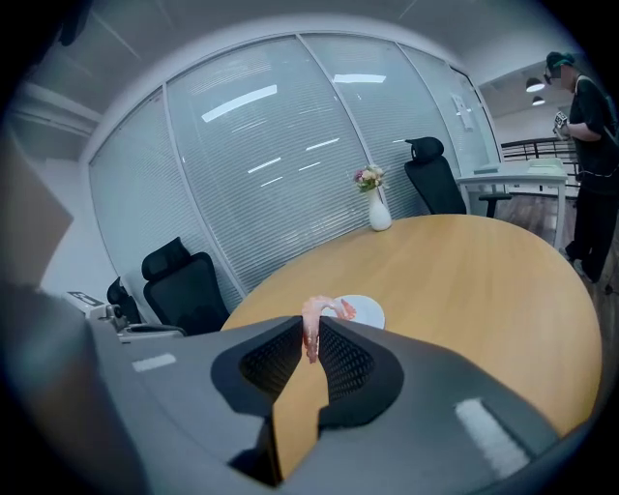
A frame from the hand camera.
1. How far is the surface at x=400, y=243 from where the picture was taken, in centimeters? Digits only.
47
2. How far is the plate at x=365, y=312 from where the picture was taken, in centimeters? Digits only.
26
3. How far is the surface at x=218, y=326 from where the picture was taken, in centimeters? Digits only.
69
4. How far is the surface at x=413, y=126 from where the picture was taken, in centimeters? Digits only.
81
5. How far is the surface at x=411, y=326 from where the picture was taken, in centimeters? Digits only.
19
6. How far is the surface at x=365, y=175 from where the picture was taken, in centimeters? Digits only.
57
